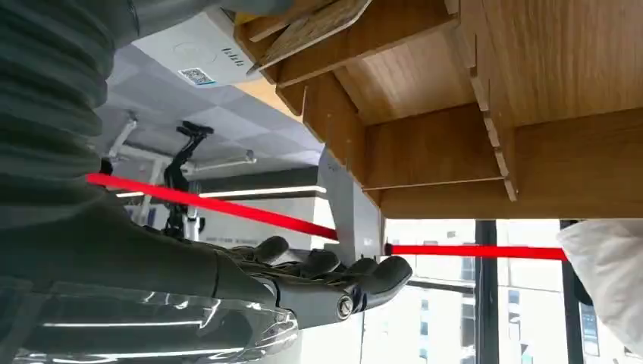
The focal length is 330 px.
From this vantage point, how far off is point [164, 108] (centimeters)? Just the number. 242.0
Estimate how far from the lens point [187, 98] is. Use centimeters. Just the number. 221.5
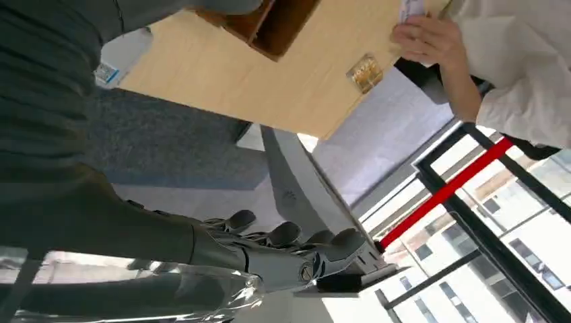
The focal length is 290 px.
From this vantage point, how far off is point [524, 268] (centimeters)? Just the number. 277.2
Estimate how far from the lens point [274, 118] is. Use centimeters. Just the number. 56.7
